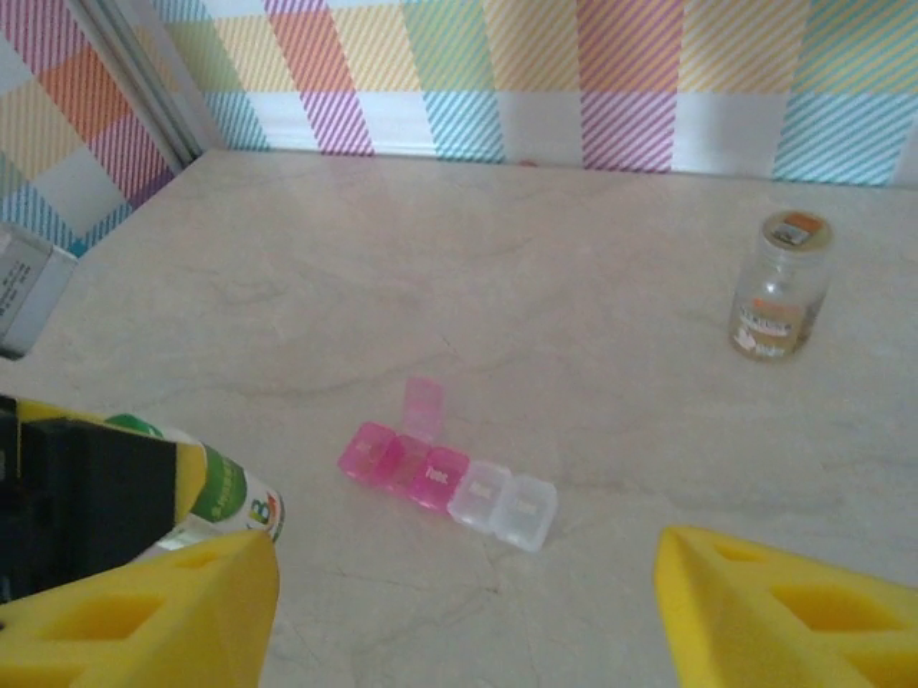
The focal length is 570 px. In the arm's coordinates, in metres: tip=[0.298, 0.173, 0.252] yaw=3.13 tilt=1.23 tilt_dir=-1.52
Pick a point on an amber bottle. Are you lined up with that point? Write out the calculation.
Amber bottle: at (779, 287)
Going straight down, the gripper lands: below the picture
Error right in the picture ≈ 0.167 m
Error up in the picture ≈ 0.222 m
Picture right, in the arm's axes = (cos(yaw), sin(yaw)) = (cos(3.13), sin(3.13)) = (-1.000, 0.012)
Picture up, in the arm's axes = (-sin(yaw), cos(yaw)) = (-0.012, -1.000)
Move = error right · picture right + error up · picture up = 0.167 · (-1.000, 0.012) + 0.222 · (-0.012, -1.000) = (-0.170, -0.220) m
Target = tip + move = (0.298, 0.173) + (-0.170, -0.220) = (0.128, -0.047) m
Distance to move = √((-0.170)² + (-0.220)²) = 0.278 m
Lined up (within 0.02 m)? 0.278 ≥ 0.02, so no
